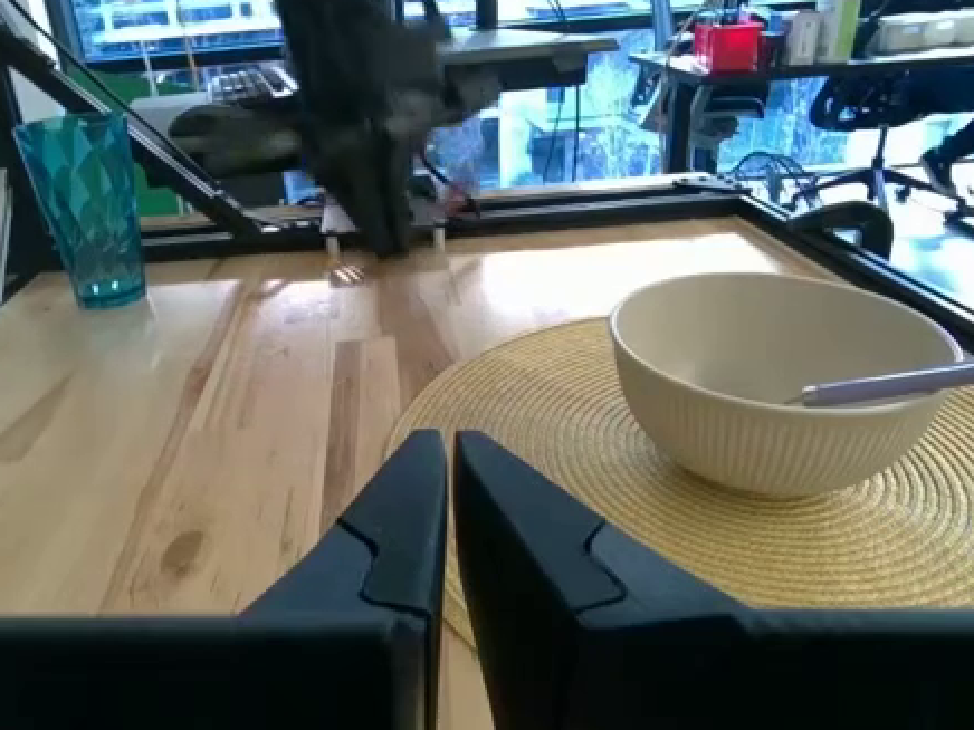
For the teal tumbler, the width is 3.0 in.
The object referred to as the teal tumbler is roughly 6.4 in long.
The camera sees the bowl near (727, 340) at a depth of 16.3 in.
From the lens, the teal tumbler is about 23.2 in away.
